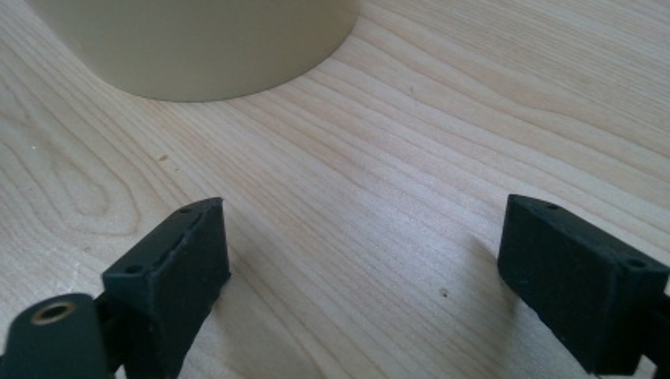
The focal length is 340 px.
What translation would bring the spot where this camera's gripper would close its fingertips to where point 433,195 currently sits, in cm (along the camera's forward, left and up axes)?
(0.0, -2.4, 0.5)

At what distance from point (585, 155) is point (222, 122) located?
0.131m

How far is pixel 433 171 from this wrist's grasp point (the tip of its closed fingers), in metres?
0.028

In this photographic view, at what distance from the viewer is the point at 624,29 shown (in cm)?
15.2

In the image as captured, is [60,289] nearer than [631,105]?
Yes

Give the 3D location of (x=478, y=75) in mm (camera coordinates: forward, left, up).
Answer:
(139, -58, 46)

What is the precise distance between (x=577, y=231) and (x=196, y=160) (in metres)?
0.110

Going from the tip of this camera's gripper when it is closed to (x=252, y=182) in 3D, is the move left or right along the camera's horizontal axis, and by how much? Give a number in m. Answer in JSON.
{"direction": "left", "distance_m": 0.036}

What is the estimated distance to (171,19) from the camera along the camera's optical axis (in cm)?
9.9

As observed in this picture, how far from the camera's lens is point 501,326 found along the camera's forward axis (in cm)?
9.3

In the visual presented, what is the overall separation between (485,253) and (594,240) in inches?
1.63

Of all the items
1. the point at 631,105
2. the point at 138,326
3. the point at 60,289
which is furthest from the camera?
the point at 631,105

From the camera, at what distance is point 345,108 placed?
13.0 centimetres

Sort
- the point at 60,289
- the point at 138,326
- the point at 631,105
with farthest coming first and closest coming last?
the point at 631,105 > the point at 60,289 > the point at 138,326

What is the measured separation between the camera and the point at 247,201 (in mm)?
111

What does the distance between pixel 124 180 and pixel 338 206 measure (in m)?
0.073

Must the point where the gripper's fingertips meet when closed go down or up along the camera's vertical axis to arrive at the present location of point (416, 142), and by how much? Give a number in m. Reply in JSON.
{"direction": "up", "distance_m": 0.023}

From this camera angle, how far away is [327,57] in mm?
143

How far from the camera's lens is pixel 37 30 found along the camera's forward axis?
153mm

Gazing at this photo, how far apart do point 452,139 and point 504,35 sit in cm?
6.6

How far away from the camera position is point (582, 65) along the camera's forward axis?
14.1 cm

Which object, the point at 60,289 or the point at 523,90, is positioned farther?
the point at 523,90

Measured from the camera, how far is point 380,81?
0.449 ft

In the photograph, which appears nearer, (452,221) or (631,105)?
(452,221)

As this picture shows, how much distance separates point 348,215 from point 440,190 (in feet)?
0.104

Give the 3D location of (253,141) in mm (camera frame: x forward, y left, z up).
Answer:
(123, 29, 17)

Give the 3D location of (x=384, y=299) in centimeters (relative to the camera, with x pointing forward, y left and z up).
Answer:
(9.7, -1.4, -3.1)
